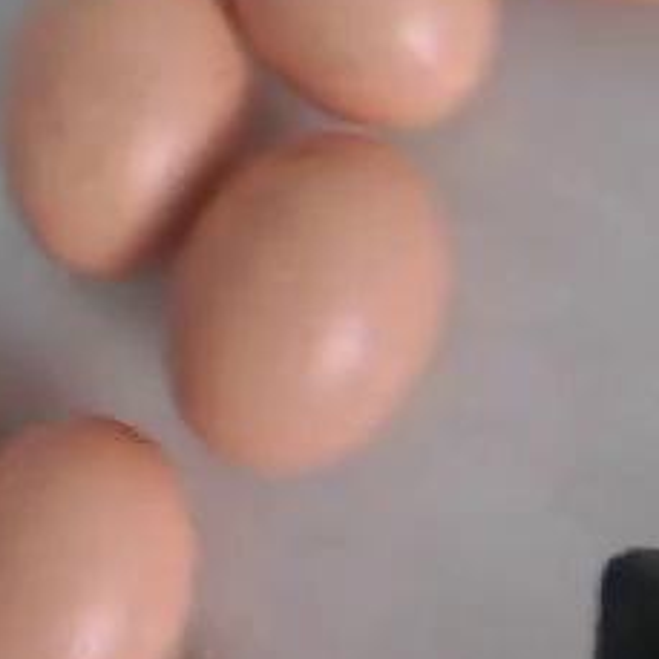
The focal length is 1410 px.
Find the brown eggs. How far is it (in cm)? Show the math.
Position in the image: (312, 297)
Edge pixels: (309, 139), (309, 467)
Size in pixels = 467 − 139 = 328 px
Physical size ≈ 5.3 cm
Distance = focal length × physical size ÷ size in pixels = 1410 × 5.3 ÷ 328 = 22.8 cm
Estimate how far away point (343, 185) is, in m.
0.224
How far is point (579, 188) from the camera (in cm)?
25.4
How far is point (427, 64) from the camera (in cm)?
22.6
